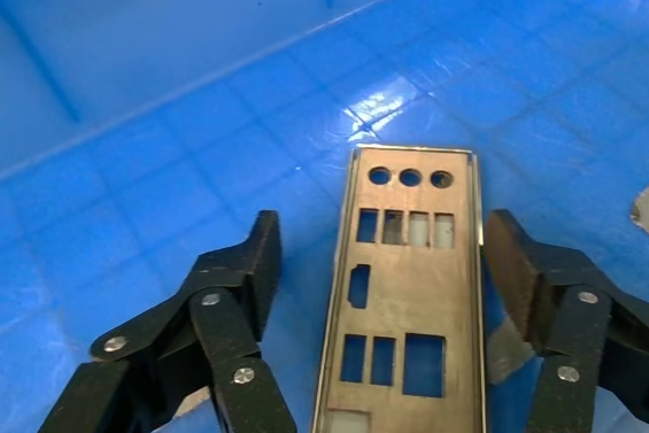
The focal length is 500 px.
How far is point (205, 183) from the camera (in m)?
0.231
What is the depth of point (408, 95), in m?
0.256
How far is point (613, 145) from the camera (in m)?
0.226
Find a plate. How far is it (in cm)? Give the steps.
Location: (400, 296)
Edge pixels: (331, 298), (481, 295)
Span in pixels = sqrt((481 - 331)**2 + (298 - 295)**2) = 150 px
Actual span ~ 5.5 cm
Distance from the camera = focal length * actual span / span in pixels = 500 * 5.5 / 150 = 18.3 cm
